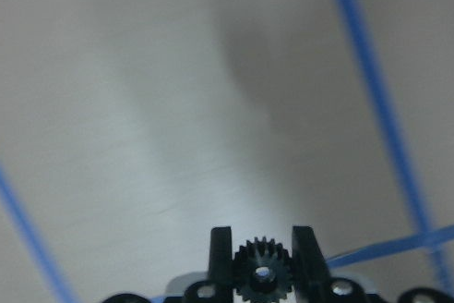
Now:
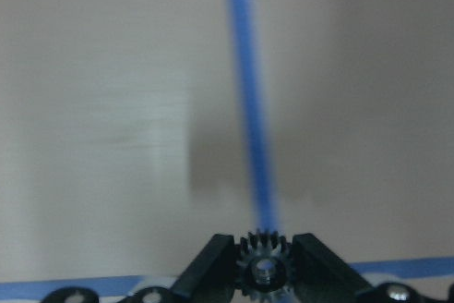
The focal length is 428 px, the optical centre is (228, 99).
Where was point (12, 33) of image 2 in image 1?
[157, 112]
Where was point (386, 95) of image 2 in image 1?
out of view
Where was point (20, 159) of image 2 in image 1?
[188, 203]
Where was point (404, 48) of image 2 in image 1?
out of view
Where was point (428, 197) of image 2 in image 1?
out of view
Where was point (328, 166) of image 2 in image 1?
[437, 151]
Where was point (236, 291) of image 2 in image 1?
on the gripper
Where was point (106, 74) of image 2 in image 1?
[237, 124]
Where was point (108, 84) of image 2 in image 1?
[241, 131]
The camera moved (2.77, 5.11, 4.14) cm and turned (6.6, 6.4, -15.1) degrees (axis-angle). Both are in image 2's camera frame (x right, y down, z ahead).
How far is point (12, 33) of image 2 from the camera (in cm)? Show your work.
Same point in image 1: (157, 112)
Lens distortion: small
Corrected for the turn = (157, 112) rotated by (-6.6, -6.4, 15.1) degrees = (99, 136)
Disparity in y = 136 - 33 = 103 px
Pixels from centre = 136 - 99 = 37 px
Depth = (focal length * move down - pixels from centre * move ahead) / disparity = (428 * 5.11 - 37 * 4.14) / 103 = (2187.08 - 153.18) / 103 = 2033.9 / 103 = 19.7 cm
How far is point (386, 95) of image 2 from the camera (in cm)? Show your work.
Same point in image 1: out of view, so can't triangulate
Depth by eye ~ 19.8 cm
